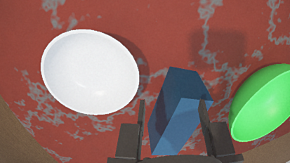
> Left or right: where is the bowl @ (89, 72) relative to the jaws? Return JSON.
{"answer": "left"}
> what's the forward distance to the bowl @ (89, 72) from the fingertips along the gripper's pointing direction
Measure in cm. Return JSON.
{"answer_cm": 3.8}
